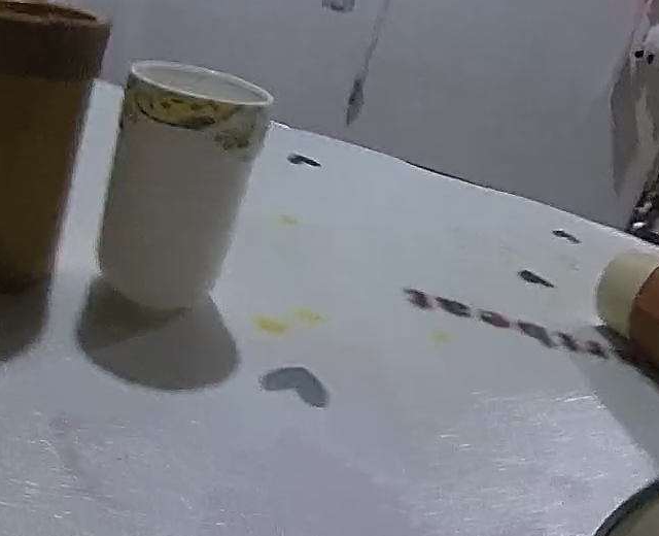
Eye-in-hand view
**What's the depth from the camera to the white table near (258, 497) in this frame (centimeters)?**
24.5 cm

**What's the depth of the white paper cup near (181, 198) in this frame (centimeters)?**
31.5 cm

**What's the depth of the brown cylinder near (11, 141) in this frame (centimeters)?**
29.2 cm

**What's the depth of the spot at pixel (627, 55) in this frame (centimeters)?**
128.5 cm

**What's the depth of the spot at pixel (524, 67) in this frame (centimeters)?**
130.5 cm

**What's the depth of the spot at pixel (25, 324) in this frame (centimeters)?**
30.0 cm

